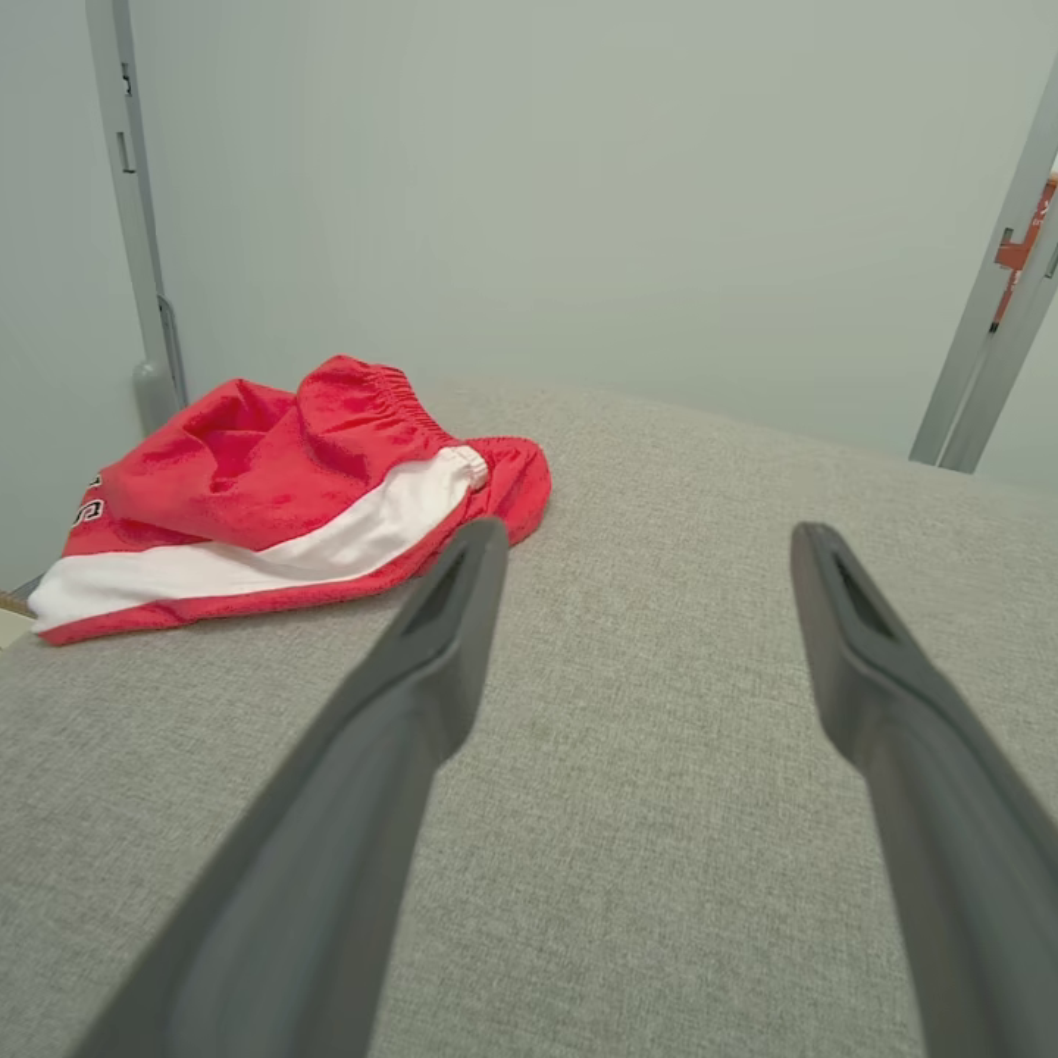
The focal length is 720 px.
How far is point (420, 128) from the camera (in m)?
0.788
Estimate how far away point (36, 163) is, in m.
0.579
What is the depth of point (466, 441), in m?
0.386
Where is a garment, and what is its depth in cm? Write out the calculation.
Pixel: (290, 501)
Edges: (68, 539), (520, 438)
Size in the image = √((520 − 68)² + (539 − 438)²) = 463 px
True size ≈ 21.6 cm
Depth = focal length × true size / size in the image = 720 × 21.6 / 463 = 33.6 cm
